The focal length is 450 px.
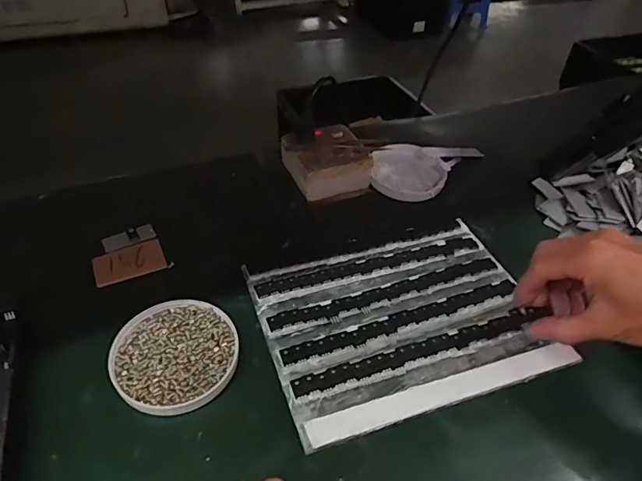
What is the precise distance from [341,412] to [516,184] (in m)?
0.387

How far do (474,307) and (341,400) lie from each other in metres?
0.155

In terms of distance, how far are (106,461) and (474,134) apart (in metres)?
0.577

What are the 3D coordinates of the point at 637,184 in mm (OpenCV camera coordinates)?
(353, -63, 503)

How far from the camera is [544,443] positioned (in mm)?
335

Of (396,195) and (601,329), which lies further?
(396,195)

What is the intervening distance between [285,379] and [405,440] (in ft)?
0.331

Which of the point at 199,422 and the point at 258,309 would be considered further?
the point at 258,309

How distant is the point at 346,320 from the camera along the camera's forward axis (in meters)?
0.397

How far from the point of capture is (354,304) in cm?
40.8

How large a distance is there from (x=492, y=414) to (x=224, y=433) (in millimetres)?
204

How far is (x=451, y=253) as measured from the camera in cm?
46.1

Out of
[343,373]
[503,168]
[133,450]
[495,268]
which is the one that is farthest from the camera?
[503,168]

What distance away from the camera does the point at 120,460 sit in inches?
12.32

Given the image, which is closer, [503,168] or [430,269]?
[430,269]

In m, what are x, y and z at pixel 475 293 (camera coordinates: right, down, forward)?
(0.146, 0.050, 0.427)

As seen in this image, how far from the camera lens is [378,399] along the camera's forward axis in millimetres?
349

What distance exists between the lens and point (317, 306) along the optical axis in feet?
1.333

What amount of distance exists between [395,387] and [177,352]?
17.8 centimetres

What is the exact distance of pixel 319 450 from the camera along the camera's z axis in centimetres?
32.1

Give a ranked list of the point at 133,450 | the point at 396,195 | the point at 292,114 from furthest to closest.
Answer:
the point at 292,114, the point at 396,195, the point at 133,450

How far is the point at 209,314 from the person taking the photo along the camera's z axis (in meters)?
0.393

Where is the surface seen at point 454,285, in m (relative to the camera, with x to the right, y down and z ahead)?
(0.127, 0.043, 0.430)
